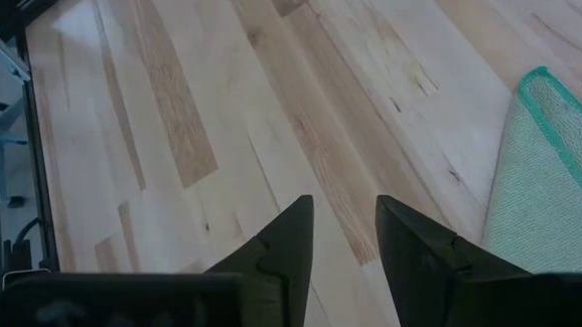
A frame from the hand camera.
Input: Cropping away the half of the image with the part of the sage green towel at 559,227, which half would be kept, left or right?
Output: left
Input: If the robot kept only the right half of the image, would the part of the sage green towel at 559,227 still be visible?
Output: yes
